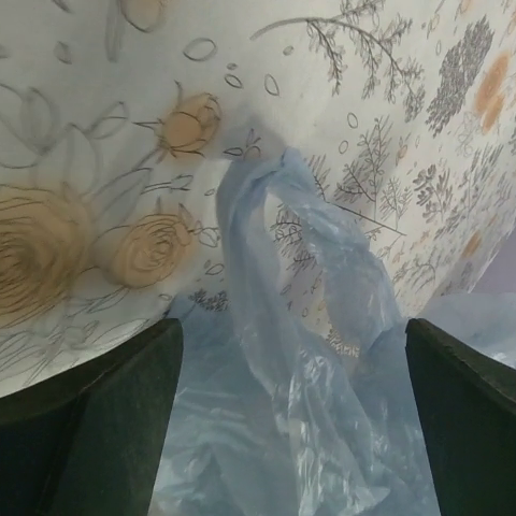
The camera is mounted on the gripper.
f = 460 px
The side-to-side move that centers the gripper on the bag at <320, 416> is 0.8 centimetres to the right.
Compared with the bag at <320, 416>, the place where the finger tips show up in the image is higher.
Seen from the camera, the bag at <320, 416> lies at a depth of 15.0 centimetres.
